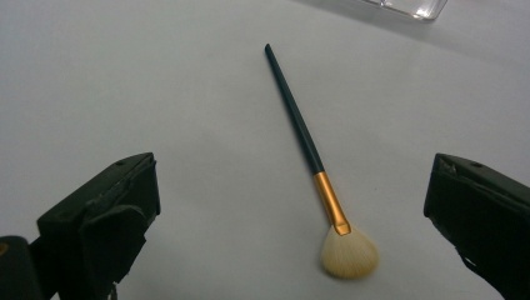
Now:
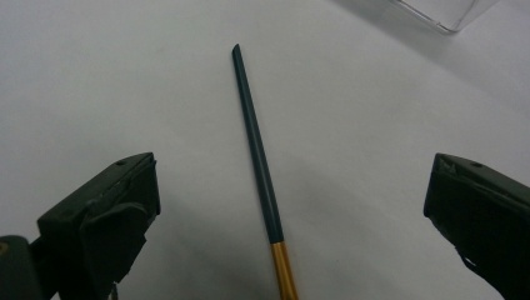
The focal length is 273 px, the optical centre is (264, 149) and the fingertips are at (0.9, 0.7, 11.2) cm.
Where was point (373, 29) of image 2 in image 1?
[370, 26]
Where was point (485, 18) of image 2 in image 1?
[452, 11]
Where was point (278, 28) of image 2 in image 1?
[297, 32]
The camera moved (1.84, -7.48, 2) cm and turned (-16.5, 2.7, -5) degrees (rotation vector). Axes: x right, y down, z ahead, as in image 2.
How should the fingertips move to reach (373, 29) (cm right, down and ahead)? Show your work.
Match in image 1: (370, 26)
Lens distortion: small
Corrected for the turn = (370, 26) rotated by (16.5, -2.7, 5) degrees = (390, -70)
Disparity in y = -70 - 29 = -99 px
Pixels from centre = -70 - 149 = -219 px
Depth = (focal length * move down - pixels from centre * move ahead) / disparity = (273 * (-7.48) - (-219) * 2) / (-99) = (-2042.04 - (-438)) / (-99) = -1604.04 / (-99) = 16.2 cm
Right of the camera = (x - centre x) * depth / focal length = (373 - 264) * 16.2 / 273 = 6.5 cm
Down from the camera = (y - centre y) * depth / focal length = (29 - 149) * 16.2 / 273 = -7.1 cm
Offset = (right, down, depth) - fingertips = (6.5, -7.1, 16.2) - (0.9, 0.7, 11.2) = (5.6, -7.8, 5.0) cm
Between the fingers? no
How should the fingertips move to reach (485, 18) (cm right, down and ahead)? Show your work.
Match in image 1: (452, 11)
Lens distortion: small
Corrected for the turn = (452, 11) rotated by (16.5, -2.7, 5) degrees = (487, -79)
Disparity in y = -79 - 18 = -97 px
Pixels from centre = -79 - 149 = -228 px
Depth = (focal length * move down - pixels from centre * move ahead) / disparity = (273 * (-7.48) - (-228) * 2) / (-97) = (-2042.04 - (-456)) / (-97) = -1586.04 / (-97) = 16.4 cm
Right of the camera = (x - centre x) * depth / focal length = (485 - 264) * 16.4 / 273 = 13.3 cm
Down from the camera = (y - centre y) * depth / focal length = (18 - 149) * 16.4 / 273 = -7.9 cm
Offset = (right, down, depth) - fingertips = (13.3, -7.9, 16.4) - (0.9, 0.7, 11.2) = (12.4, -8.6, 5.2) cm
Between the fingers? no
